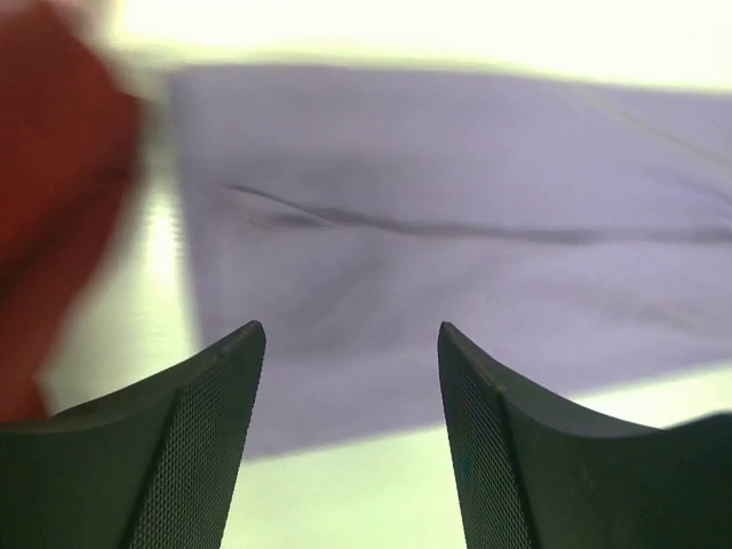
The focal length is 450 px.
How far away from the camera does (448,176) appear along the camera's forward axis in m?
0.240

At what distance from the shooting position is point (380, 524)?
281 mm

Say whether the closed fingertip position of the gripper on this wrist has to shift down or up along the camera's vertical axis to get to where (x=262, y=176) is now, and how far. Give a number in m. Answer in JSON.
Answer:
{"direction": "up", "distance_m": 0.066}

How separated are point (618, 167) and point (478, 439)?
23.7cm

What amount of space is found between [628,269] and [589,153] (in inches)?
3.18

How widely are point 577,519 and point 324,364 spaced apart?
19.7cm

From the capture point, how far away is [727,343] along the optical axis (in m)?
0.322

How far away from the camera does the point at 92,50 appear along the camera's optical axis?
18.7 centimetres

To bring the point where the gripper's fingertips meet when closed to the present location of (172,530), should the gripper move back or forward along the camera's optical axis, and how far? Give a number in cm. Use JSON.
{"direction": "back", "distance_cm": 6.9}

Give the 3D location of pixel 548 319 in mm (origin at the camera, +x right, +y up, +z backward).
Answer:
(113, -25, -278)

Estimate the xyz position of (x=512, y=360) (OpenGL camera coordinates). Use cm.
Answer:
(9.1, -5.1, -27.8)

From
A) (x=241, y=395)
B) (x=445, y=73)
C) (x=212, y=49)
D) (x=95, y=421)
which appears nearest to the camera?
(x=95, y=421)

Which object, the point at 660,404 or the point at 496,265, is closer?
the point at 496,265

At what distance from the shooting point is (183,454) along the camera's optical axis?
3.32 inches

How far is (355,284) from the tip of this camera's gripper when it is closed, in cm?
9.2

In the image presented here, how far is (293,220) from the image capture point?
22.5 cm

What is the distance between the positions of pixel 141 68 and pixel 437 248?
0.543ft

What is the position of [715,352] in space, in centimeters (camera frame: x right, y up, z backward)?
(25.3, -5.4, -32.2)

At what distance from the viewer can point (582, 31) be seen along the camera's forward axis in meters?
0.241

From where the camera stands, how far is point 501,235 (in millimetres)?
256

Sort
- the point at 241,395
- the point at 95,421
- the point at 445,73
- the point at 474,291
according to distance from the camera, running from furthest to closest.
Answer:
the point at 474,291
the point at 445,73
the point at 241,395
the point at 95,421

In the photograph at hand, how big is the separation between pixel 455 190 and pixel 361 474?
17.5 centimetres

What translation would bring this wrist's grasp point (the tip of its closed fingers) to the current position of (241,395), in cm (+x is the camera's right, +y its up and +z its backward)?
(-2.8, -1.5, 2.7)

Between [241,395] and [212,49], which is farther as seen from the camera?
[212,49]

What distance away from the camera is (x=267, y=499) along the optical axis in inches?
10.10
